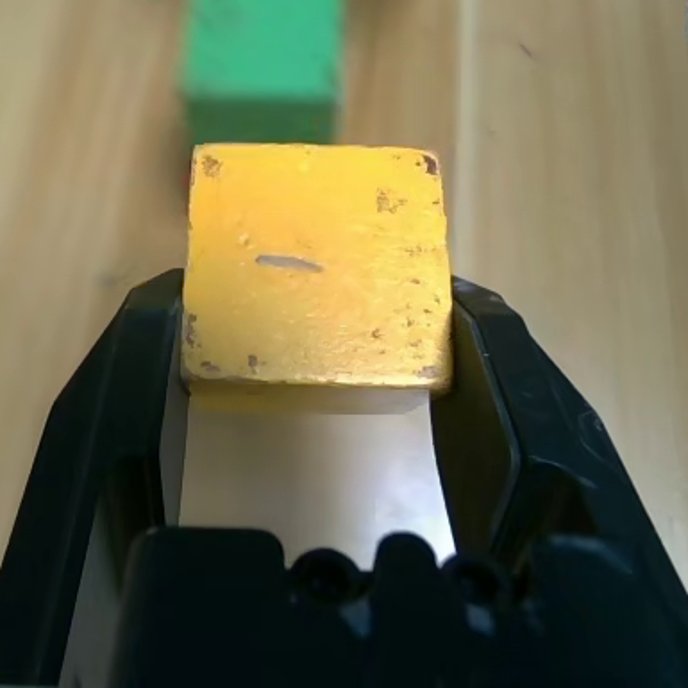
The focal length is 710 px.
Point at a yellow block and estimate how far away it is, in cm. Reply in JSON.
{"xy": [318, 276], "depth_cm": 11.0}
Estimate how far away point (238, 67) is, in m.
0.171
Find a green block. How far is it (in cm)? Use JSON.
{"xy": [263, 31], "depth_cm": 17.5}
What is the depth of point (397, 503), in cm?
20.0
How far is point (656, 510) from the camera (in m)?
0.194
